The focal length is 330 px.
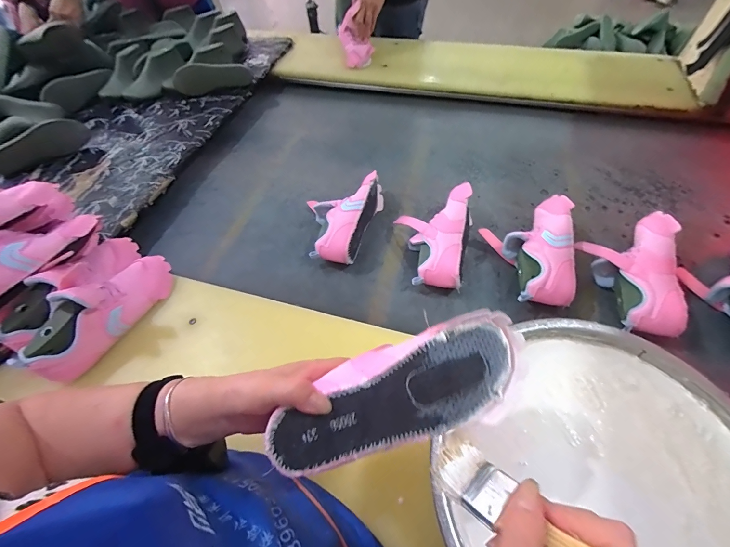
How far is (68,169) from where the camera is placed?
0.830 meters

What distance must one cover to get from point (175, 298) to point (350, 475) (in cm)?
41.9

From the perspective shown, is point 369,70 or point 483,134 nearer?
point 483,134

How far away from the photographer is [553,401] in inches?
15.32

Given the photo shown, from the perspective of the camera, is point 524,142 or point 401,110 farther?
point 401,110

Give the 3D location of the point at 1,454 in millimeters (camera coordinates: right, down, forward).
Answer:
(-288, 143, 263)

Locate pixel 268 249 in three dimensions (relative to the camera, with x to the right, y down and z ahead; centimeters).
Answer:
(-20.7, -5.2, 71.0)

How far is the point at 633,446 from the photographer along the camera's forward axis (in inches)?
14.11

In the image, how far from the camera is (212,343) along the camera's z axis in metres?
0.545

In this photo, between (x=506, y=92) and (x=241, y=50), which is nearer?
(x=506, y=92)

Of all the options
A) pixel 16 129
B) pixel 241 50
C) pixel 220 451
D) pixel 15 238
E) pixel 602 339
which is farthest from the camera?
pixel 241 50

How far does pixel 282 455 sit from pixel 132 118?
41.44 inches

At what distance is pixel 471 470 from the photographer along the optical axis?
0.797 feet

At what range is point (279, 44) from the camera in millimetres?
1110

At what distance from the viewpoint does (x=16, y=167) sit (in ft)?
2.777

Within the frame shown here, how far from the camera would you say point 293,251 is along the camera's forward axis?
2.277ft

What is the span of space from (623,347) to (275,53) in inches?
48.28

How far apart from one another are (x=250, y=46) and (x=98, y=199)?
712mm

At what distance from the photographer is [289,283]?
2.140ft

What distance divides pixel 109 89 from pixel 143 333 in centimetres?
83.0

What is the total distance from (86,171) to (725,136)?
152.7cm

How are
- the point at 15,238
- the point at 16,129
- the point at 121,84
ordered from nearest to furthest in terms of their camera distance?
the point at 15,238 → the point at 16,129 → the point at 121,84

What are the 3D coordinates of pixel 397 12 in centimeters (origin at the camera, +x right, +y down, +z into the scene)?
(10.0, -81.6, 103.8)
